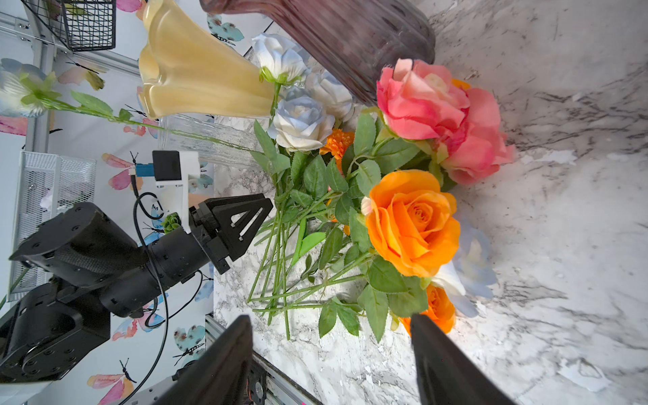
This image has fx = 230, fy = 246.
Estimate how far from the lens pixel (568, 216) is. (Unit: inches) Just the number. 7.0
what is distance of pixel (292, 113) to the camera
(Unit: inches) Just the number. 10.9
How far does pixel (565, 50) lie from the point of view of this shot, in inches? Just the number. 7.1
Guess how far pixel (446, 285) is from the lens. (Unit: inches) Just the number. 7.1
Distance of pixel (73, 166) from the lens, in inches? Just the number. 18.6
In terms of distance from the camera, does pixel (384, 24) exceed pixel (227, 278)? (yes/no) No
